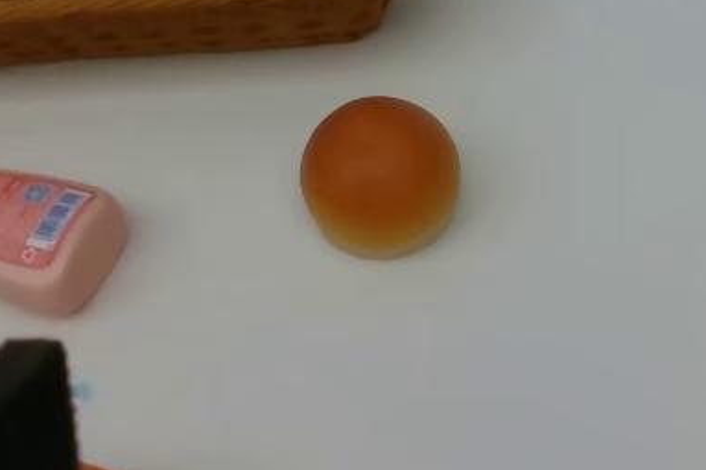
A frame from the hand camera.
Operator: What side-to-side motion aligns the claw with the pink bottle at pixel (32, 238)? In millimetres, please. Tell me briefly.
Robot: About 147 mm to the left, I think.
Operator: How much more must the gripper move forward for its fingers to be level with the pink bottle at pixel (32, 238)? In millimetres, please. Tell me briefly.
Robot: Around 276 mm forward.
